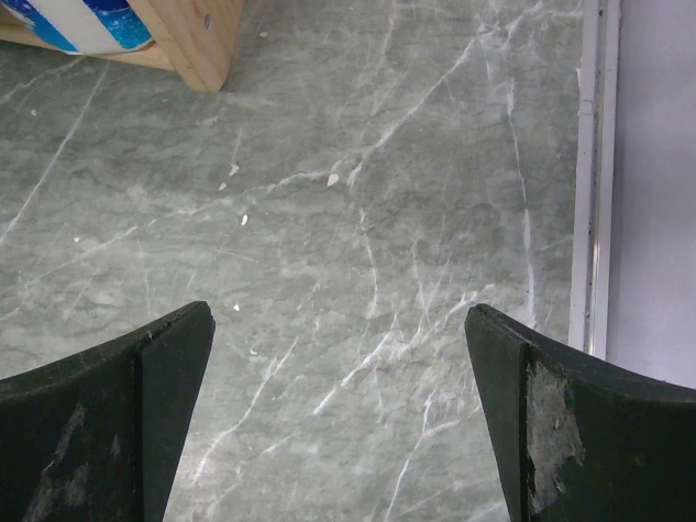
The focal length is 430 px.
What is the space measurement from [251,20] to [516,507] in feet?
1.230

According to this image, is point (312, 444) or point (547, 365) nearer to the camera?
point (547, 365)

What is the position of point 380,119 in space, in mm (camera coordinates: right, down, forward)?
(26, -114, 345)

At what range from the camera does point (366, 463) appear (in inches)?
12.64

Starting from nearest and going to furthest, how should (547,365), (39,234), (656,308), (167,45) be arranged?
(547,365), (167,45), (656,308), (39,234)

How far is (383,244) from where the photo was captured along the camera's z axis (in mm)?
336

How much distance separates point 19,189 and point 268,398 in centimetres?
25.2

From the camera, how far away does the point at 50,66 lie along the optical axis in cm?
34.5

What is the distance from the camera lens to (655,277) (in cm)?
31.6

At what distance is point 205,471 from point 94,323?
5.46 inches

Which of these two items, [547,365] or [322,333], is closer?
[547,365]

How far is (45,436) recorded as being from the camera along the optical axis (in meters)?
0.067

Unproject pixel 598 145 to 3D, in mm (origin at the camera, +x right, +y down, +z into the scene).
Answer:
(207, -96, 350)

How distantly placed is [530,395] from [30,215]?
37.7cm

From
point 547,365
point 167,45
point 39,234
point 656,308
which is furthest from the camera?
point 39,234

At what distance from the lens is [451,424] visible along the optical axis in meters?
0.324

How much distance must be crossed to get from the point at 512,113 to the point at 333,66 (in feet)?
0.494

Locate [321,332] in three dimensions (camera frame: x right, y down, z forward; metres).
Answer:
(-0.020, 0.054, 0.329)

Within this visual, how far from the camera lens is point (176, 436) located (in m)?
0.118

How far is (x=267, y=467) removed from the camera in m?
0.320

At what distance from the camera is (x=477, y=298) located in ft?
1.092

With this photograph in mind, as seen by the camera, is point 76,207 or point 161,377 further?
point 76,207

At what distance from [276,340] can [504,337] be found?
0.774 feet
